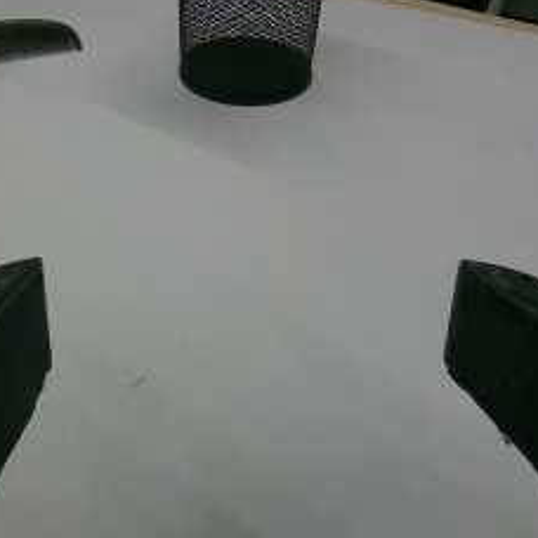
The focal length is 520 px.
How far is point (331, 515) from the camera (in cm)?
13.9
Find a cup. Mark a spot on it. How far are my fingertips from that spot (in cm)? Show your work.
Where the fingertips would meet: at (242, 284), depth ≈ 11.2 cm
Cup: at (248, 12), depth ≈ 26.0 cm
Forward = object depth − fingertip depth = 26.0 − 11.2 = 14.8 cm
Right of the fingertips ≈ 1.5 cm
Down from the fingertips ≈ -12.9 cm
Distance = √(forward² + right² + down²) = √(14.8² + 1.5² + (-12.9)²) = 19.7 cm
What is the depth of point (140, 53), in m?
0.344
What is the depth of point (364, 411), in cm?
16.1
